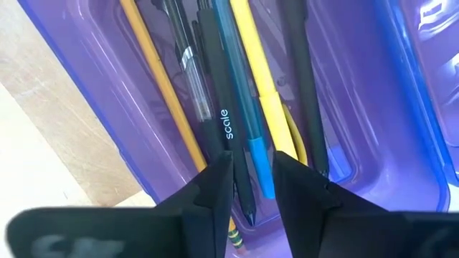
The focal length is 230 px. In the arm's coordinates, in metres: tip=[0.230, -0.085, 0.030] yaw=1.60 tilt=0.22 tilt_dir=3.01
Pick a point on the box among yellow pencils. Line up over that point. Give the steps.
Box among yellow pencils: at (373, 136)
Going straight down, the gripper lands at: (244, 150)
Offset right in the picture: about 0.086 m
Offset up in the picture: about 0.007 m
Picture right, in the arm's axes = (cos(yaw), sin(yaw)) = (cos(1.60), sin(1.60)) = (-0.029, 1.000)
Picture up, in the arm's axes = (-sin(yaw), cos(yaw)) = (-1.000, -0.029)
Move = offset right * picture right + offset up * picture up = 0.086 * (-0.029, 1.000) + 0.007 * (-1.000, -0.029) = (-0.009, 0.086) m
New position = tip + move = (0.230, -0.085) + (-0.009, 0.086) = (0.221, 0.001) m
Length of the move = sqrt((-0.009)^2 + 0.086^2) = 0.086 m
Already lined up (within 0.02 m)? 0.086 >= 0.02, so no
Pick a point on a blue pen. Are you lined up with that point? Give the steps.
Blue pen: at (247, 122)
Going straight down, the gripper lands at: (244, 150)
Offset right in the picture: about 0.001 m
Offset up in the picture: about 0.017 m
Picture right, in the arm's axes = (cos(yaw), sin(yaw)) = (cos(1.60), sin(1.60)) = (-0.029, 1.000)
Picture up, in the arm's axes = (-sin(yaw), cos(yaw)) = (-1.000, -0.029)
Move = offset right * picture right + offset up * picture up = 0.001 * (-0.029, 1.000) + 0.017 * (-1.000, -0.029) = (-0.017, 0.001) m
New position = tip + move = (0.230, -0.085) + (-0.017, 0.001) = (0.213, -0.084) m
Length of the move = sqrt((-0.017)^2 + 0.001^2) = 0.017 m
Lined up (within 0.02 m)? 0.017 < 0.02, so yes
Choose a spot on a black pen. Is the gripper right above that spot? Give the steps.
Black pen: at (215, 122)
Going straight down, the gripper lands at: (244, 150)
Offset right in the picture: about -0.018 m
Offset up in the picture: about 0.018 m
Picture right, in the arm's axes = (cos(yaw), sin(yaw)) = (cos(1.60), sin(1.60)) = (-0.029, 1.000)
Picture up, in the arm's axes = (-sin(yaw), cos(yaw)) = (-1.000, -0.029)
Move = offset right * picture right + offset up * picture up = -0.018 * (-0.029, 1.000) + 0.018 * (-1.000, -0.029) = (-0.017, -0.019) m
New position = tip + move = (0.230, -0.085) + (-0.017, -0.019) = (0.213, -0.104) m
Length of the move = sqrt((-0.017)^2 + (-0.019)^2) = 0.025 m
Lined up (within 0.02 m)? 0.025 >= 0.02, so no
